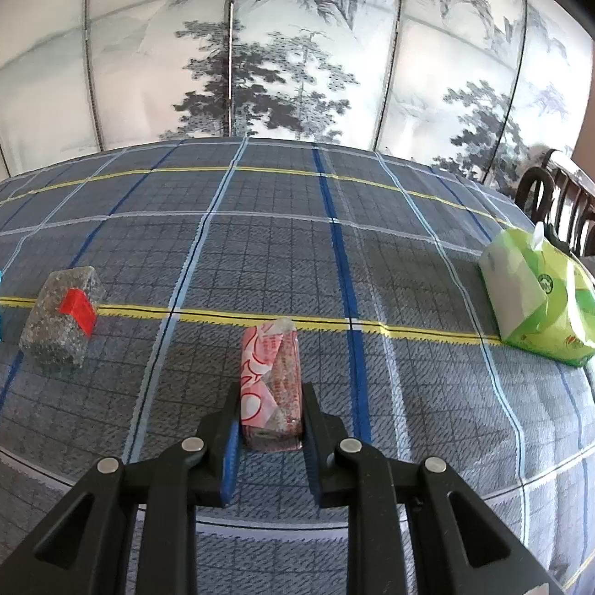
hey, in this photo is the pink wrapped snack bar on the left or right side of the red label?
A. left B. right
Answer:
B.
In the robot's view, is the pink wrapped snack bar wider than 5 cm?
A. No B. Yes
Answer:
A.
